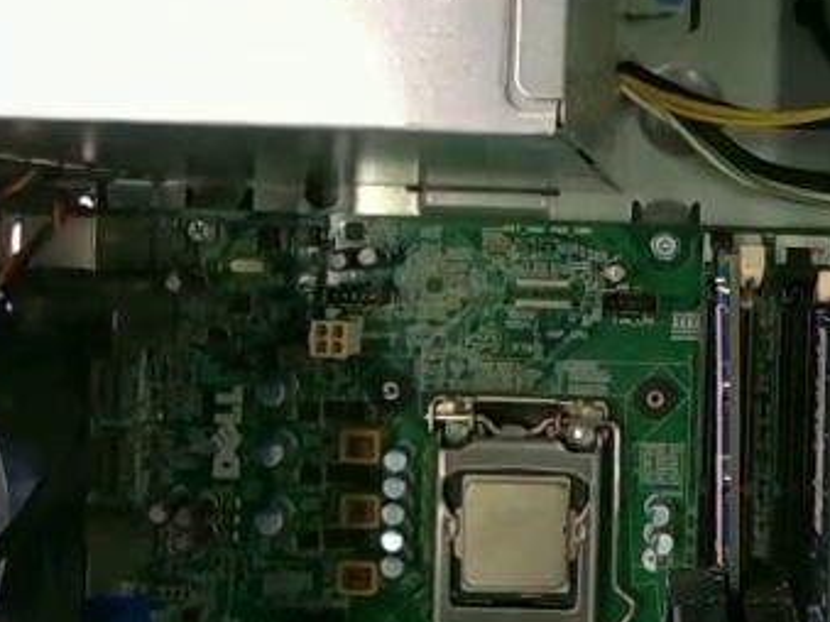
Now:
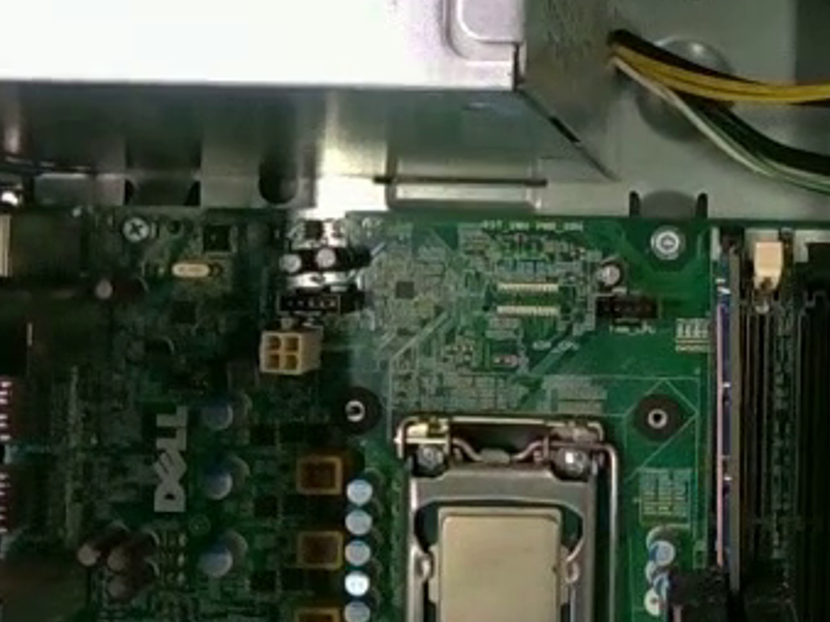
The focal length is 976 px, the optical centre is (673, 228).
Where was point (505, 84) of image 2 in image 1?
[549, 130]
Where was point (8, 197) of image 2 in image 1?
[85, 200]
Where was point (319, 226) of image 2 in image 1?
[360, 228]
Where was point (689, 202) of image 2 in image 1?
[684, 210]
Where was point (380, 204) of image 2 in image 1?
[413, 209]
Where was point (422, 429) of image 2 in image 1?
[449, 407]
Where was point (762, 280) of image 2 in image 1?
[747, 279]
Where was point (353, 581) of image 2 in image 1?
[389, 539]
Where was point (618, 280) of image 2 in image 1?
[622, 278]
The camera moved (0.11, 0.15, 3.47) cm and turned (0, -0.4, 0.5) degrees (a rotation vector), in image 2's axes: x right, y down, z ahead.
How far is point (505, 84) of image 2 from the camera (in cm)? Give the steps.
Same point in image 1: (549, 130)
Lens distortion: small
Without the rotation = (549, 130) rotated by (0, 0.4, -0.5) degrees = (555, 131)
Disparity in x = 555 - 505 = 50 px
Pixels from centre = 555 - 673 = -118 px
Depth = (focal length * move right - pixels from centre * move ahead) / disparity = (976 * 0.11 - (-118) * 3.47) / 50 = (107.36 - (-409.46)) / 50 = 516.82 / 50 = 10.3 cm
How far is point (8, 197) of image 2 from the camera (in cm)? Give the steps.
Same point in image 1: (85, 200)
Lens distortion: too large to triangulate
Estimated depth ~ 22.1 cm
